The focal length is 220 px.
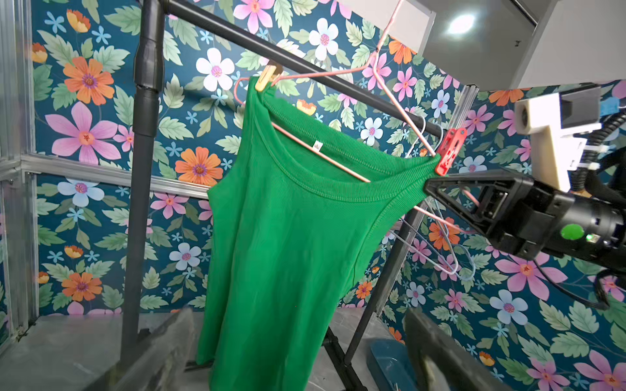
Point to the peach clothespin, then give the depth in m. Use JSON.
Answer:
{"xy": [267, 76], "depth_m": 0.315}

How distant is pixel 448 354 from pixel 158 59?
0.36 meters

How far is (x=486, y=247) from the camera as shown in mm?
698

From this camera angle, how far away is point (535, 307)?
1.913ft

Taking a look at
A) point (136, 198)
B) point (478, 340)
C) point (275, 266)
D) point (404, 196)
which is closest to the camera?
point (404, 196)

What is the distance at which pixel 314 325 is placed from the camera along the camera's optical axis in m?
0.35

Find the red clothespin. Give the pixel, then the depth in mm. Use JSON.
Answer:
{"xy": [448, 152], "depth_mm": 254}

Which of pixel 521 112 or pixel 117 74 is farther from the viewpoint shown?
pixel 117 74

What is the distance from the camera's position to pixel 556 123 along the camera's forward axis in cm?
19.5

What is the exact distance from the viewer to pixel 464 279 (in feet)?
2.45

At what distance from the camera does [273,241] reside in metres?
0.35

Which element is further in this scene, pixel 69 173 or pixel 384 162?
pixel 69 173

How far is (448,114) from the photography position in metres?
0.81

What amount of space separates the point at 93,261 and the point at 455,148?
825mm

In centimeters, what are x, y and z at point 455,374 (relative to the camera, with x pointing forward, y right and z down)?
(6.6, 4.7, 5.1)

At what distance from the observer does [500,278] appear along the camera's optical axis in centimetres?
66.0

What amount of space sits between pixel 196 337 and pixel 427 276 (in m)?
0.84

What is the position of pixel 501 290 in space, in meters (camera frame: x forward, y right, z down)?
(0.652, 0.599, 0.262)

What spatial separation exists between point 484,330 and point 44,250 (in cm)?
123.9
